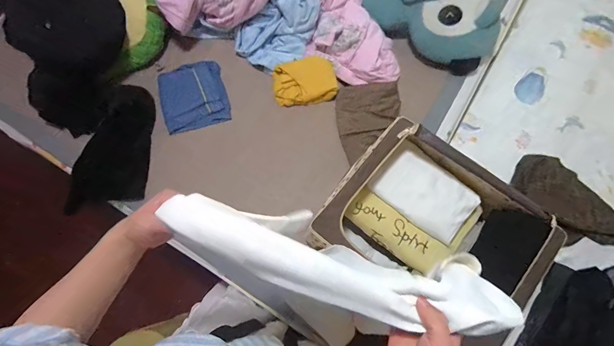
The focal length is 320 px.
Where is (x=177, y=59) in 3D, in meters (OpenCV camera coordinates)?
(-0.528, -0.460, 1.306)

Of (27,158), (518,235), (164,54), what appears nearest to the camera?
(518,235)

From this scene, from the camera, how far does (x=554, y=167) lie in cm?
104.4

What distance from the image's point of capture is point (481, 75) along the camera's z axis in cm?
125.9

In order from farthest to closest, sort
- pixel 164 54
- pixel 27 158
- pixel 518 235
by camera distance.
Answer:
pixel 164 54, pixel 27 158, pixel 518 235

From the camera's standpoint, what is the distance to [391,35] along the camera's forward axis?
1.259 m

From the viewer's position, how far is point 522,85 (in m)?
1.220

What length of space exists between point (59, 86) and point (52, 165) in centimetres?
34.8

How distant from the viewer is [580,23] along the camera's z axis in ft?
4.383

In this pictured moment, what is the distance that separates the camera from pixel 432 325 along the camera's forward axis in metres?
0.333

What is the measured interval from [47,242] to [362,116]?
1271 millimetres

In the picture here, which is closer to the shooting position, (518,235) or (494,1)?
(518,235)

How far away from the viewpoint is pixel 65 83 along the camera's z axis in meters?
1.270

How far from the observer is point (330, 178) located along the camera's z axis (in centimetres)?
109.6

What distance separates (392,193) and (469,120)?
51.2 centimetres

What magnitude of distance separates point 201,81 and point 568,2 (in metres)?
1.551

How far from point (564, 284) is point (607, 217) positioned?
0.271m

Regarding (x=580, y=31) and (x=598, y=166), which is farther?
(x=580, y=31)

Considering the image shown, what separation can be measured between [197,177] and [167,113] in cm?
26.1

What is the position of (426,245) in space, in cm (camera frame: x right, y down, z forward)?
(32.2, 19.5, 88.0)

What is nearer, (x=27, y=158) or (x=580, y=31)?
(x=27, y=158)

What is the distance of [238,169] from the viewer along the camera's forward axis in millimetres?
1169

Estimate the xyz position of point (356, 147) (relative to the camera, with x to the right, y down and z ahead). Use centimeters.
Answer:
(17.2, -8.6, 112.3)
